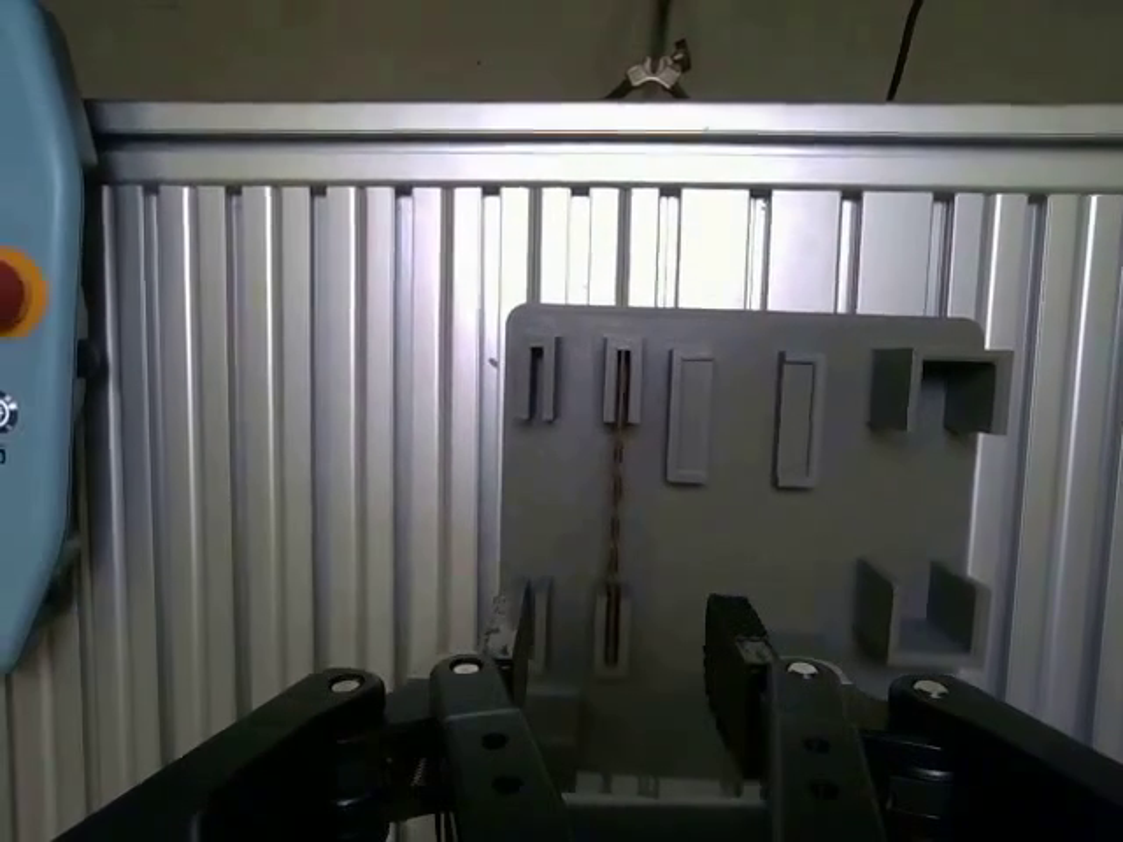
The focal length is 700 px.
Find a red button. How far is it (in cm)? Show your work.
Position in the image: (13, 293)
Endpoints: (14, 269), (14, 328)
Apparent span = 328 - 269 = 59 px
Real span ~ 2.4 cm
Depth = focal length * real span / apparent span = 700 * 2.4 / 59 = 28.5 cm
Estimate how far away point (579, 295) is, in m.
0.31
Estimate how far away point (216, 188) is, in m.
0.32
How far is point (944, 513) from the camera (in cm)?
30.4
